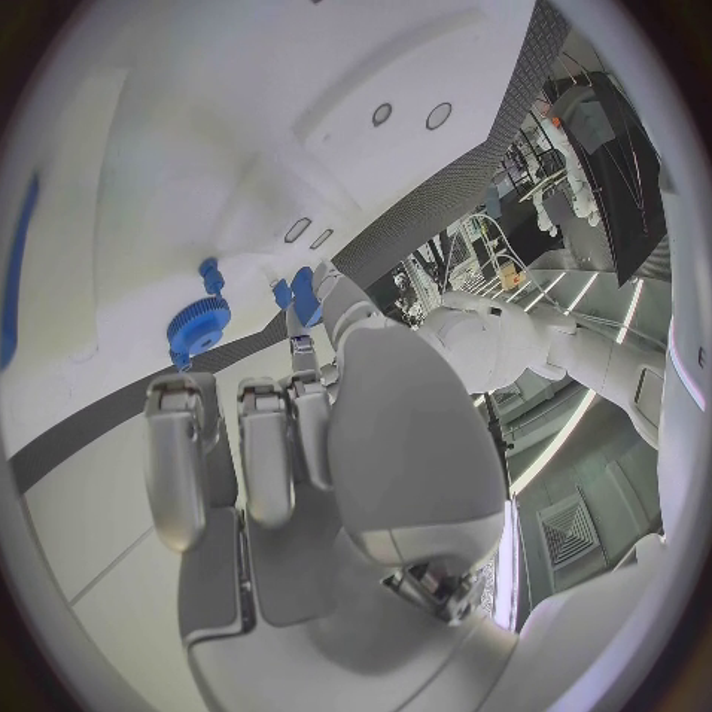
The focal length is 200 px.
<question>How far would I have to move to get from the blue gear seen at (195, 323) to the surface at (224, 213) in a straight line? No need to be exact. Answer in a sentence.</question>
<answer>The Euclidean distance from the blue gear seen at (195, 323) to the surface at (224, 213) measures 9 cm.</answer>
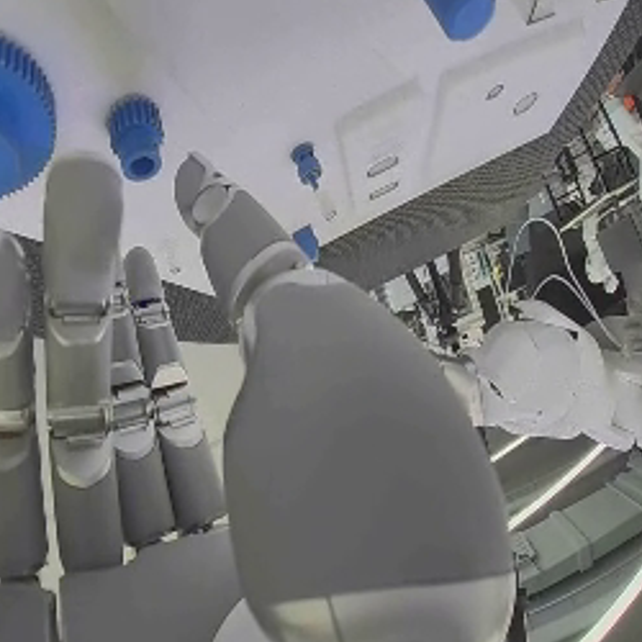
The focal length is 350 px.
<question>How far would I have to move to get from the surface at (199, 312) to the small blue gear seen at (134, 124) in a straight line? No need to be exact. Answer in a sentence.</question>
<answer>The Euclidean distance from the surface at (199, 312) to the small blue gear seen at (134, 124) measures 29 cm.</answer>
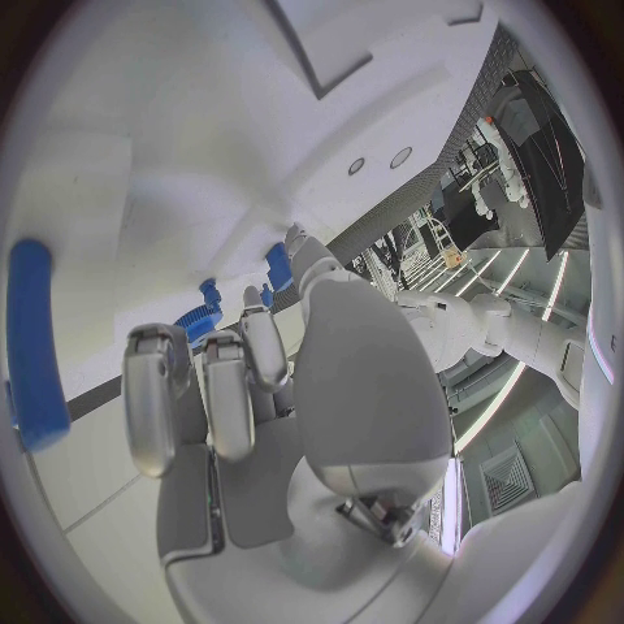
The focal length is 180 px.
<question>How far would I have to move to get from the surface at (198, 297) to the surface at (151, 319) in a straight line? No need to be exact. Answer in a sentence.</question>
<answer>The Euclidean distance from the surface at (198, 297) to the surface at (151, 319) measures 4 cm.</answer>
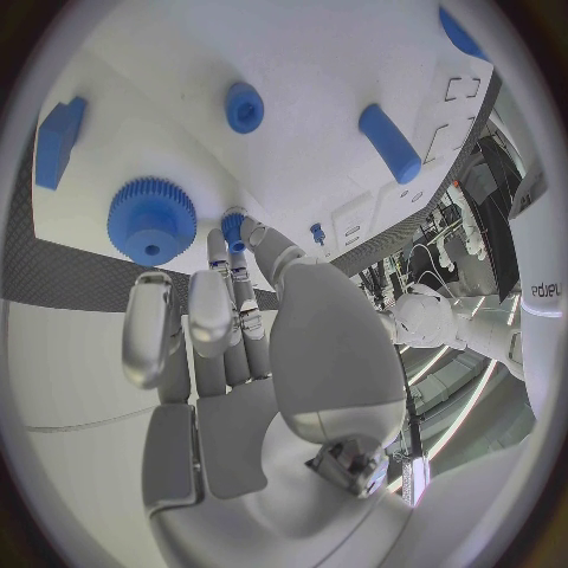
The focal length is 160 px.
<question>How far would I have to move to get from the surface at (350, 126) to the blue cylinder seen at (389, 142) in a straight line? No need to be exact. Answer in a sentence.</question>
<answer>The Euclidean distance from the surface at (350, 126) to the blue cylinder seen at (389, 142) measures 3 cm.</answer>
